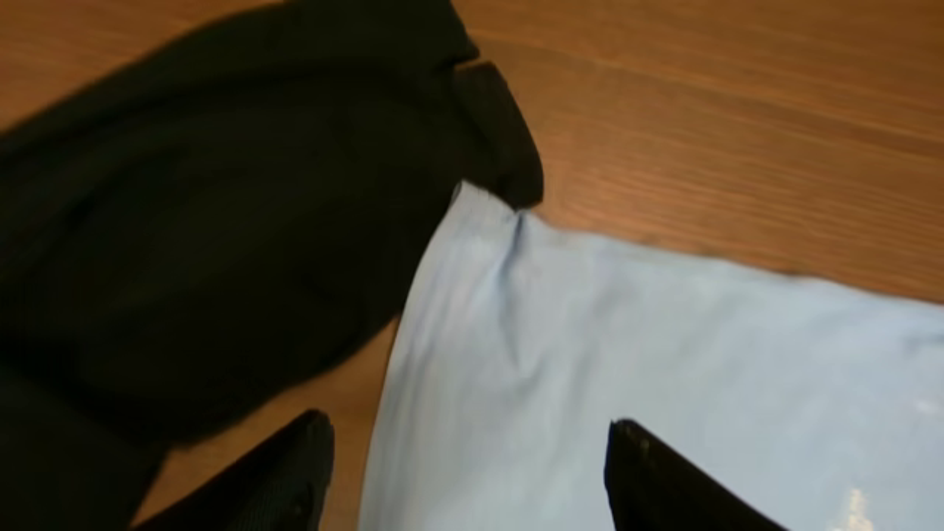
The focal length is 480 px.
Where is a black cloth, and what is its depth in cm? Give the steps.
Location: (227, 186)
Edges: (93, 85), (306, 377)
Size in the image = sqrt((306 - 93)^2 + (377 - 85)^2) = 361 px
Physical size: about 16.6 cm
Depth = focal length * physical size / size in the image = 480 * 16.6 / 361 = 22.1 cm
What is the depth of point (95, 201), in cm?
21.3
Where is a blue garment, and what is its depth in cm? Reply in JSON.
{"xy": [575, 331], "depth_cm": 24.8}
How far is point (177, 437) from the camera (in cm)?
20.4
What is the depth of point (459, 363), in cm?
24.1
